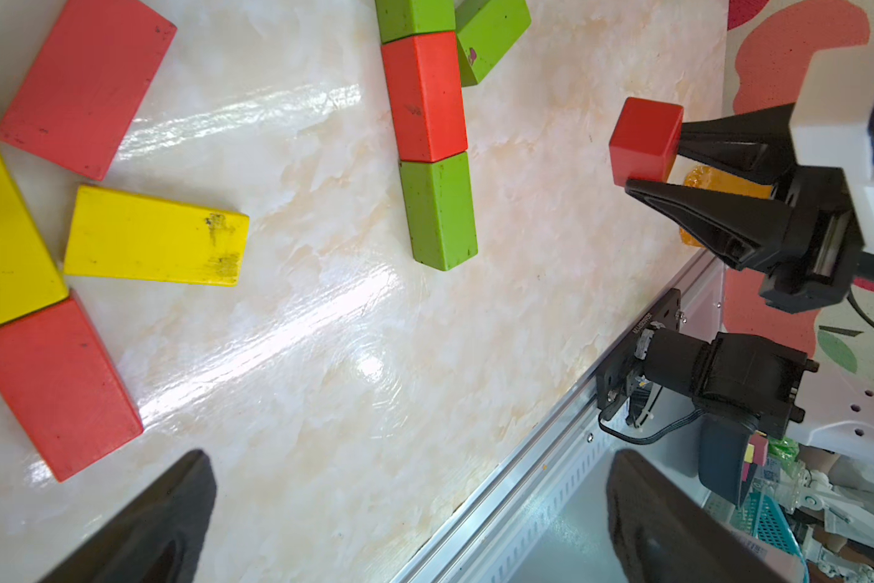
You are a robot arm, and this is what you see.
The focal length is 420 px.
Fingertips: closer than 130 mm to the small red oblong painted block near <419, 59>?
no
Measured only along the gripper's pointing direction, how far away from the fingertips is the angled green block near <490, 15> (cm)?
19.9 cm
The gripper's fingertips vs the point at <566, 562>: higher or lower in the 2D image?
higher
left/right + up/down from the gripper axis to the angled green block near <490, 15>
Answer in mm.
right 43 mm, up 84 mm
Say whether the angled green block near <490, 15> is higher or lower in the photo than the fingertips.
higher
